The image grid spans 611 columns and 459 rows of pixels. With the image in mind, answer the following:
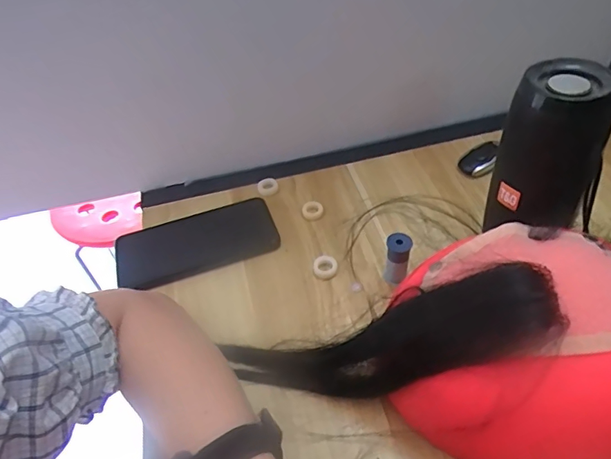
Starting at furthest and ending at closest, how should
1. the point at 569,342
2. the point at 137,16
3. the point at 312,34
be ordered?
the point at 312,34
the point at 569,342
the point at 137,16

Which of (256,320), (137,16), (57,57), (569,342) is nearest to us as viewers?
(137,16)

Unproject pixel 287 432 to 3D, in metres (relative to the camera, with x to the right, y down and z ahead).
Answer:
(-0.014, 0.152, 0.342)

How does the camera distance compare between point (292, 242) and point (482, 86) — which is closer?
point (292, 242)

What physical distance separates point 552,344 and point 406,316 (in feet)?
0.28

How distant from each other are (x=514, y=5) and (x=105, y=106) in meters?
0.42

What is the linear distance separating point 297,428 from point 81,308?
6.99 inches

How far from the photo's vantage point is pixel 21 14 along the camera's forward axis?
222 millimetres

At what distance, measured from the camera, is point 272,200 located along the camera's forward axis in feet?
1.73

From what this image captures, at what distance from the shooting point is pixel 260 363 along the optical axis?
0.38 metres

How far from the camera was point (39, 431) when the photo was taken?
0.804 ft

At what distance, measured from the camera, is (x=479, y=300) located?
27.1 centimetres

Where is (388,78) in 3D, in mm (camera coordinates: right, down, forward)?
(84, -154, 466)

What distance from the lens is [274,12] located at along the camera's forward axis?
10.07 inches

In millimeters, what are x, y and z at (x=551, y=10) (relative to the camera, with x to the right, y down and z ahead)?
(268, -239, 499)

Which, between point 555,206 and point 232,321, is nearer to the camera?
point 555,206

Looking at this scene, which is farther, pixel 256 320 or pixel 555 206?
pixel 256 320

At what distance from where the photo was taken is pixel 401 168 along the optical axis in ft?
1.71

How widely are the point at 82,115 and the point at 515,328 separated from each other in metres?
0.35

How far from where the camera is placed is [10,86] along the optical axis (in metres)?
0.32

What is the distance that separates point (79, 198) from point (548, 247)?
19.08 inches

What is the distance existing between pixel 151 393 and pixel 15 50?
23.3 cm

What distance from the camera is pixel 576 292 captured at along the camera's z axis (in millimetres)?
263
